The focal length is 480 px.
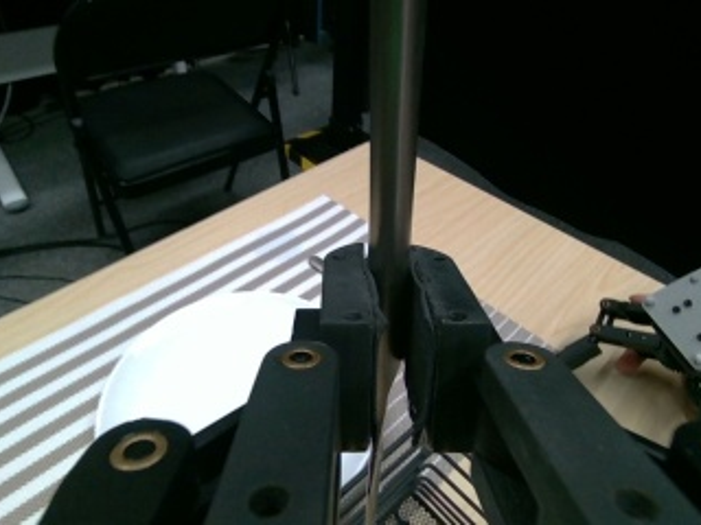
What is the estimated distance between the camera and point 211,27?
90.7 cm

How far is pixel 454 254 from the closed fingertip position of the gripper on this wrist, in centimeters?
38.5

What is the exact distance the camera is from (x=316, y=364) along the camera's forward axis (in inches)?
2.70

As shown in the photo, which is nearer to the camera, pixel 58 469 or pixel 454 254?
pixel 58 469

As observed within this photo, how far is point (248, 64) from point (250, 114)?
1.425 meters

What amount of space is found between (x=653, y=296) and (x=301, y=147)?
1.511 m

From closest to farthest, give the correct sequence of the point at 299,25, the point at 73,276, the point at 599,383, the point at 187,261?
the point at 599,383 < the point at 187,261 < the point at 73,276 < the point at 299,25

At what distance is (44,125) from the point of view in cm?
185.3

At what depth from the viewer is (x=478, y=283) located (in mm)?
458

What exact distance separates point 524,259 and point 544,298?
0.178ft

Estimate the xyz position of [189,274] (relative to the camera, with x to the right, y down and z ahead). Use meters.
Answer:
(-0.154, 0.012, 0.450)

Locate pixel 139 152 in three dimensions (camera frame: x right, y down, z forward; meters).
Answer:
(-0.432, -0.226, 0.960)

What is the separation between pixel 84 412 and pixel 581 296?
436 mm

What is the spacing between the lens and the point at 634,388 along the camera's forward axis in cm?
38.1

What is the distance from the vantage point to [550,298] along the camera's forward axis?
1.472 ft

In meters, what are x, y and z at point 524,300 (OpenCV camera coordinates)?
(0.163, 0.036, 0.445)

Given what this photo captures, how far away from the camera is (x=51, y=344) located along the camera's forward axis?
1.259 ft

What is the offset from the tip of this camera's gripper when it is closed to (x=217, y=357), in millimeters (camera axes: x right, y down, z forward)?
(-115, 70, 264)

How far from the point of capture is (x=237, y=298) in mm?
405

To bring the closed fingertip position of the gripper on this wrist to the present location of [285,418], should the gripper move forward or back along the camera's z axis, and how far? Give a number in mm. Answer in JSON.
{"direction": "back", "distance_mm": 54}

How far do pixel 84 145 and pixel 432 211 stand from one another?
74.1cm

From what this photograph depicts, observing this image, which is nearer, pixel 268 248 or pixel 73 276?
pixel 268 248

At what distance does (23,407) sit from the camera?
343mm

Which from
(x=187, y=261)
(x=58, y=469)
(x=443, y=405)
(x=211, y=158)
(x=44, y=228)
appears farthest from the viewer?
(x=44, y=228)

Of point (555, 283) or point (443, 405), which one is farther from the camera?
point (555, 283)

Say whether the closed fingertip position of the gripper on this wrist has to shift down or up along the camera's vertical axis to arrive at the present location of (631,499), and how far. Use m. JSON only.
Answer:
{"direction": "down", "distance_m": 0.018}

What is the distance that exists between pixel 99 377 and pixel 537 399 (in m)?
0.381
